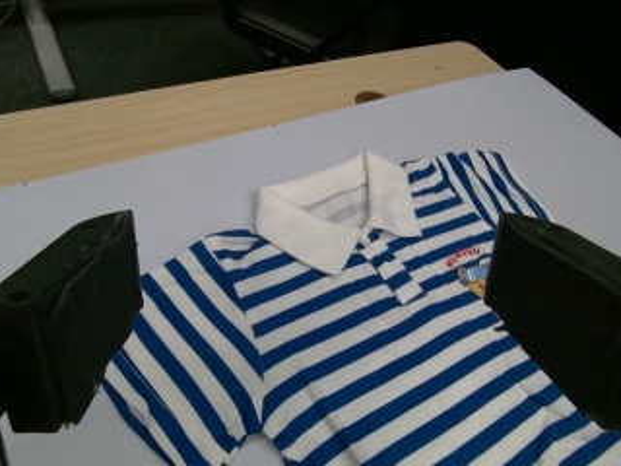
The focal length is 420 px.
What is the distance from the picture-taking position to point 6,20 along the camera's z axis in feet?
4.24

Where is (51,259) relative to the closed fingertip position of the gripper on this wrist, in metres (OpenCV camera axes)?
(-0.049, 0.003, -0.040)

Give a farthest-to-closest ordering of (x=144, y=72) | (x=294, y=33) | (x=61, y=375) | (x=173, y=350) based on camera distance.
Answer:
(x=144, y=72)
(x=294, y=33)
(x=173, y=350)
(x=61, y=375)

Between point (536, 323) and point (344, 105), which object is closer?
point (536, 323)

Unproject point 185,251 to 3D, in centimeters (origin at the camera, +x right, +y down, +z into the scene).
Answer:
(-8.2, 1.2, 27.2)

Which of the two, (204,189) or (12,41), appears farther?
(12,41)

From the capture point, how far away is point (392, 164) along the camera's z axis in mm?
360

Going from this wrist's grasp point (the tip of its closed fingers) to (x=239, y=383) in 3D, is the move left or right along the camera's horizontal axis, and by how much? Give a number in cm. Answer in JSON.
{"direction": "left", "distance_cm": 4.3}

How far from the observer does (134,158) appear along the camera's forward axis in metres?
0.31

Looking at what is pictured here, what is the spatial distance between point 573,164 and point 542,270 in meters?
0.45

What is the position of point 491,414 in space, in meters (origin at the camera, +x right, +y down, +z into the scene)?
(0.111, 0.111, 0.262)

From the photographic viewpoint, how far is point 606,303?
6.9 cm

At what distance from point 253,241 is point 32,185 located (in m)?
0.15

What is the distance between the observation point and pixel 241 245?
28.5 cm

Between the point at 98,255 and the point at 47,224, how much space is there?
22.6cm

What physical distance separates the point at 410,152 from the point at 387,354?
0.20 m

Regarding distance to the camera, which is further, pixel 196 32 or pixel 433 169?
pixel 196 32

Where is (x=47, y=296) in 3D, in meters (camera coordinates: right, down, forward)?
(-0.041, 0.010, 0.062)

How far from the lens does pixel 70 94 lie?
3.844ft

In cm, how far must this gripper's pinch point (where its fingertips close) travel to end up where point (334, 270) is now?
17.8

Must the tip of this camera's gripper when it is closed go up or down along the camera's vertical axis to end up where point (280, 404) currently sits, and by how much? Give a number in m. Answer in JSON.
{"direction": "down", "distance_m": 0.092}

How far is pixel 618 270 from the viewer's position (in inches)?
2.85

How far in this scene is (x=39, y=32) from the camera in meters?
1.27

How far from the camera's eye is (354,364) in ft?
0.85

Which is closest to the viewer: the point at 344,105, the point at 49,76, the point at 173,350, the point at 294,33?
the point at 173,350

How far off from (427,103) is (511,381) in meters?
0.29

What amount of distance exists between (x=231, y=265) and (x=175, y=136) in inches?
6.05
